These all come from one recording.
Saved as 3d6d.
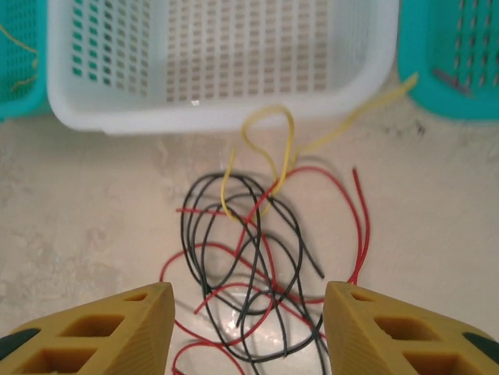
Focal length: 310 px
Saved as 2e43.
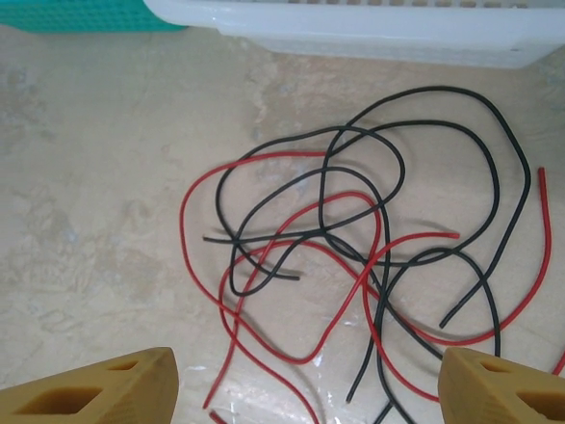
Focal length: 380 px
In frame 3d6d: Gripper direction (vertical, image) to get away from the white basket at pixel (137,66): down.
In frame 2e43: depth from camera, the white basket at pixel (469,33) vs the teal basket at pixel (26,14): closer
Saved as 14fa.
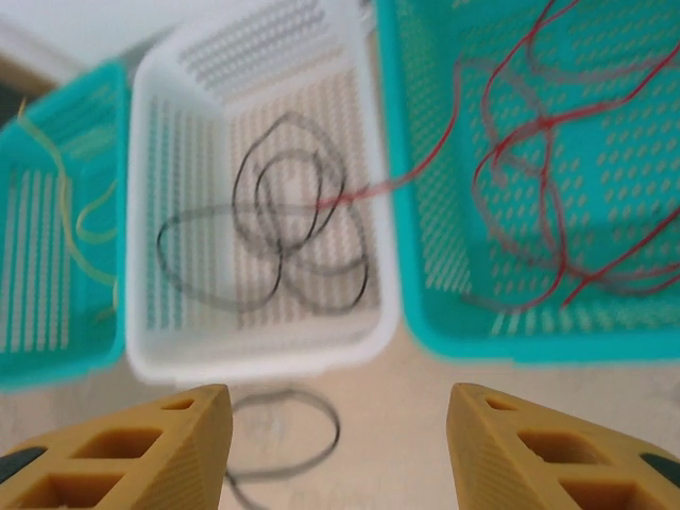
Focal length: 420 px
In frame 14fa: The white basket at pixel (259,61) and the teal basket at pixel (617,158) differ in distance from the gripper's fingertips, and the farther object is the white basket.
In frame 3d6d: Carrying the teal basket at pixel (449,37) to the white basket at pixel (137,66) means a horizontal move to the left in the frame.
